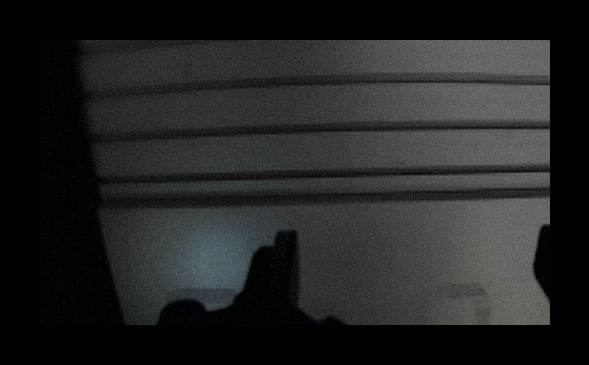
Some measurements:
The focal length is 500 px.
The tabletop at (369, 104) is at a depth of 19.6 in.
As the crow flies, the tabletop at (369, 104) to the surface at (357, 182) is 3.4 in.
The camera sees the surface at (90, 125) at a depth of 21.0 in.
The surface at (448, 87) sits 19.1 in from the camera.
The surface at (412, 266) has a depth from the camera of 21.4 in.
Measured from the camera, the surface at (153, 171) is 21.2 in away.
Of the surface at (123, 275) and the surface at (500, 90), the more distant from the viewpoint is the surface at (123, 275).
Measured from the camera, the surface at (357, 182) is 20.7 in away.
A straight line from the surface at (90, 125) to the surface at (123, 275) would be 7.2 in long.
